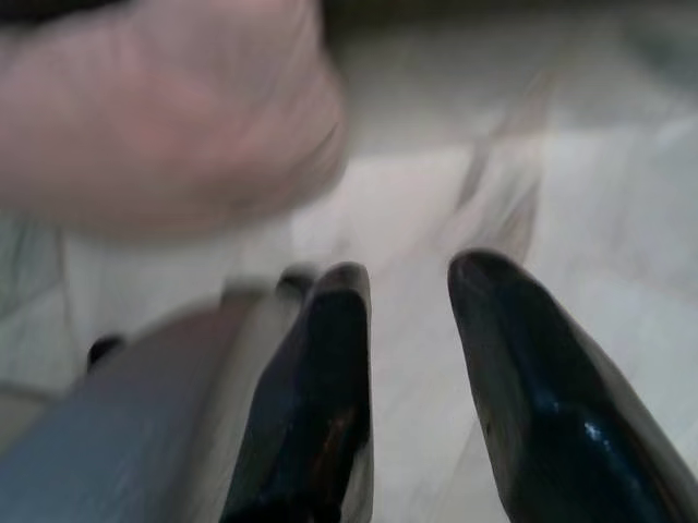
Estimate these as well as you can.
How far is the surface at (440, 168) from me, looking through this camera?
0.627m
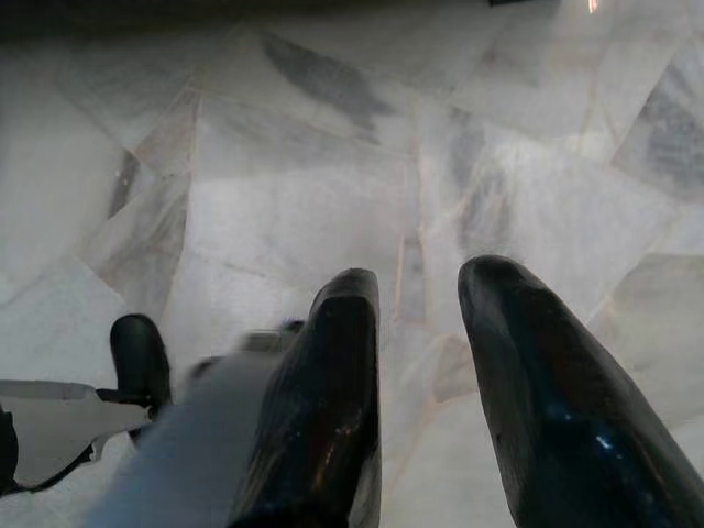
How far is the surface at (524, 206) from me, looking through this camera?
0.677m
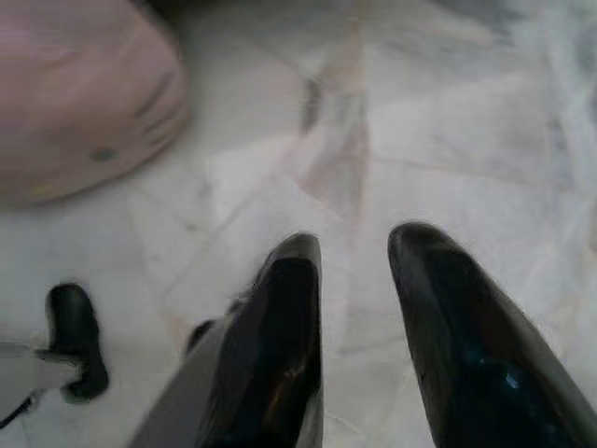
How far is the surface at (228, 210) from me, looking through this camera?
0.611m
